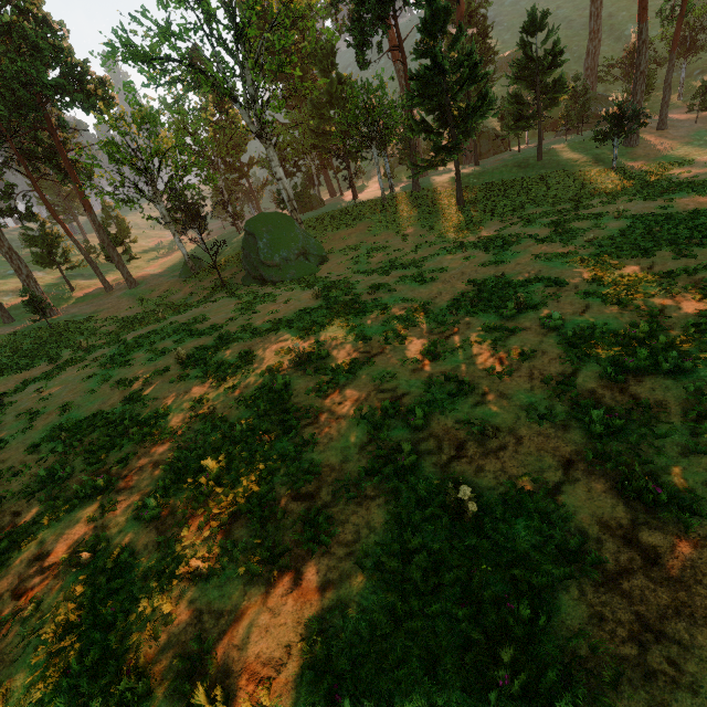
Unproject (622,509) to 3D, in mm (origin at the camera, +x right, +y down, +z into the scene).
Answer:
(4515, 2624, 5934)

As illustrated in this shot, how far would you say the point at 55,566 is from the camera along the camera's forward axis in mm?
7793

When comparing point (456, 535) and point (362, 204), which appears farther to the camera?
point (362, 204)

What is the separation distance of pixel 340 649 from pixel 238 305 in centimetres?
2091

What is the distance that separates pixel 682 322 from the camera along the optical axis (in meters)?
10.6

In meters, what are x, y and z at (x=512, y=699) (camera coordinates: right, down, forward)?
(1.95, 4.25, 4.34)

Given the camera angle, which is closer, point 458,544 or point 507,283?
point 458,544

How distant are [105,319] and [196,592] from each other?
3128 cm

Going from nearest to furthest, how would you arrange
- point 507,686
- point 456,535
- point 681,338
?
point 507,686, point 456,535, point 681,338

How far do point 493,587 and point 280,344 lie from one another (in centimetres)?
1256

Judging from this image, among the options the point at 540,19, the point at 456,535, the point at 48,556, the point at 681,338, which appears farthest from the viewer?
the point at 540,19

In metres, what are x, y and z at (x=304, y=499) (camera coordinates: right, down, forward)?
(-1.10, 3.27, 7.91)

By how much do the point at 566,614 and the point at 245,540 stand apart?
5710mm

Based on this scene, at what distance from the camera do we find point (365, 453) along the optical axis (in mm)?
8766

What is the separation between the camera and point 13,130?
32.1 metres

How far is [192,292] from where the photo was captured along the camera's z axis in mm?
31625

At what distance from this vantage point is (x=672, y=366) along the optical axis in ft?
28.2

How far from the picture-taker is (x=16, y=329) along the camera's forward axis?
2970 centimetres

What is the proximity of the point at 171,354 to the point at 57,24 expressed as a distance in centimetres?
3266

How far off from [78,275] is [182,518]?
51136 millimetres

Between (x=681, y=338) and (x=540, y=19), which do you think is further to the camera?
(x=540, y=19)

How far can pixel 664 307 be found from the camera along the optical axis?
38.2 ft

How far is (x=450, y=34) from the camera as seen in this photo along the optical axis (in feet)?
149
